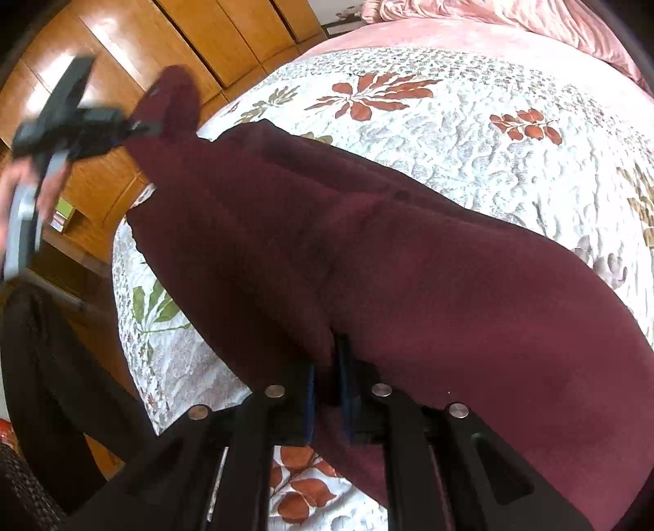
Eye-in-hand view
the spot at <296, 156> / the quilt at <470, 135> distance (inches) = 6.3
the spot at <314, 264> depth estimate (inches) = 6.3
pants visible = yes
